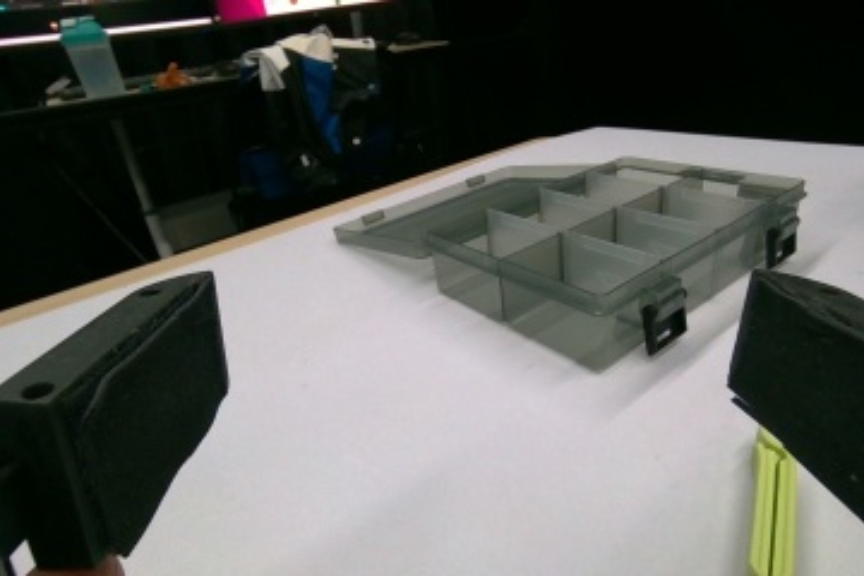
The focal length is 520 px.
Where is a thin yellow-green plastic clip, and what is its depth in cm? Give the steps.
Position in the image: (771, 548)
Edge pixels: (757, 501), (795, 503)
Apparent size = √((795 − 757)² + (503 − 501)²) = 38 px
Actual size ≈ 1.2 cm
Distance from the camera = focal length × actual size / apparent size = 520 × 1.2 / 38 = 16.4 cm
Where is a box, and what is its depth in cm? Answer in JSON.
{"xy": [582, 250], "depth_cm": 28.1}
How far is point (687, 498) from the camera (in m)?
0.17
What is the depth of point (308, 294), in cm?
34.7
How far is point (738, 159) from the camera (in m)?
0.52
